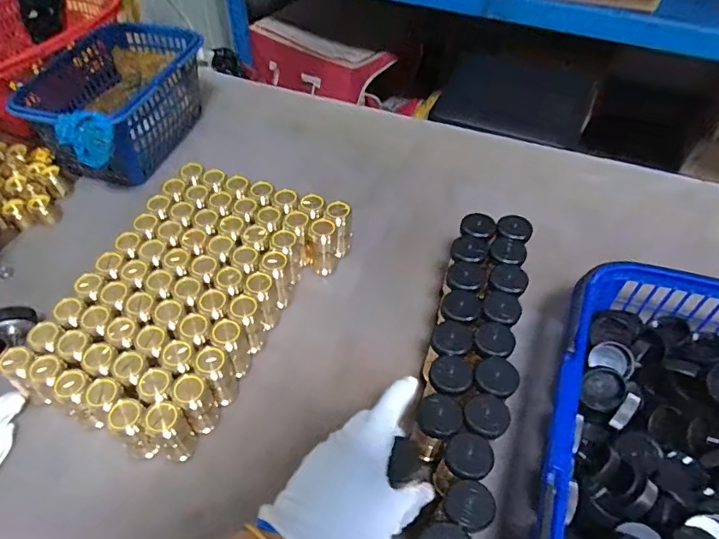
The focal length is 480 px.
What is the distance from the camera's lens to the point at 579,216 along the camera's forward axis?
2.004 feet

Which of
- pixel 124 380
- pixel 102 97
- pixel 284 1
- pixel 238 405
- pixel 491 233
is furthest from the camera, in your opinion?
pixel 284 1

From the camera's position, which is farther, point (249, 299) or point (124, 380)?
point (249, 299)

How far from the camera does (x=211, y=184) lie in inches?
22.51

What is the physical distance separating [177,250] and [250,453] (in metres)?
0.225

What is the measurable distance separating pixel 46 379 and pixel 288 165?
400 mm

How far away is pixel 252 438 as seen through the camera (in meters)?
0.425

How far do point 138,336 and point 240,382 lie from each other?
0.348 feet

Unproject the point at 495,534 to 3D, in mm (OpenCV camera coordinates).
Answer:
(108, 215, 382)

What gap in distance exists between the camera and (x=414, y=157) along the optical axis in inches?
26.18

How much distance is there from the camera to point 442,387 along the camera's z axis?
1.276 ft

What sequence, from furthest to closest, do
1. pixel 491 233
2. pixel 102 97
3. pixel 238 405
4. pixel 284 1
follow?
pixel 284 1 > pixel 102 97 > pixel 491 233 > pixel 238 405

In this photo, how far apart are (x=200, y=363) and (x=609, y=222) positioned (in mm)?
497

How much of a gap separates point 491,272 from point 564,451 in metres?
0.177

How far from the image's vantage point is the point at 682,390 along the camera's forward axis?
1.415ft

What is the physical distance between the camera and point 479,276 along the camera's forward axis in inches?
18.27

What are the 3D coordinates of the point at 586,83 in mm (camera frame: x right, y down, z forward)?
(623, -509, 1481)

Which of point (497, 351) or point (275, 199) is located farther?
point (275, 199)

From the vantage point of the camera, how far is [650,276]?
46.0cm

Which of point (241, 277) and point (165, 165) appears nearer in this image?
point (241, 277)

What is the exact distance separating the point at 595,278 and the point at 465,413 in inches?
6.99

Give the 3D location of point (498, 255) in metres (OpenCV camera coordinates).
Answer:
(0.132, -0.011, 0.489)

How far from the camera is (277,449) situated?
42.0 centimetres
